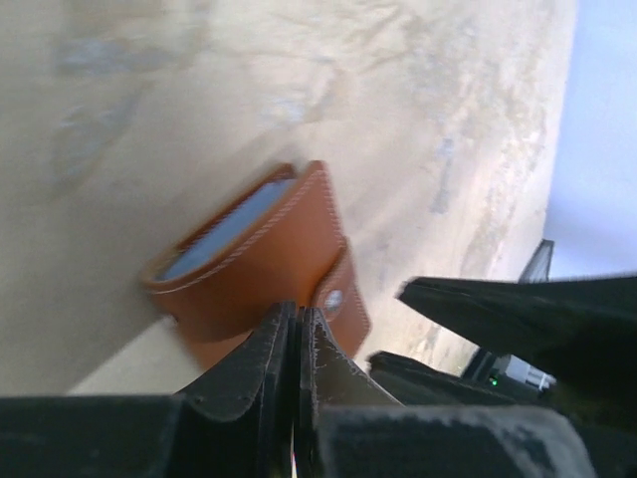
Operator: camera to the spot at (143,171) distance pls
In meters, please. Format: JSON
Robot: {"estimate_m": 0.128}
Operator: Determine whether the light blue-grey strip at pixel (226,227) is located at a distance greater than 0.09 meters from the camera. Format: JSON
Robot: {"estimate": true}
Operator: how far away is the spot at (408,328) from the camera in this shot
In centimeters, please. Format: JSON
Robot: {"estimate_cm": 31.9}
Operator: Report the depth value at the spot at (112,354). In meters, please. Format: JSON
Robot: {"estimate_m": 0.134}
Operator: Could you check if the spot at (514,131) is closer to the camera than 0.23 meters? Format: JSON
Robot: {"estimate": false}
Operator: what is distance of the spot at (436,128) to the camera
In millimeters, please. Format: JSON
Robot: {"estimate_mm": 275}
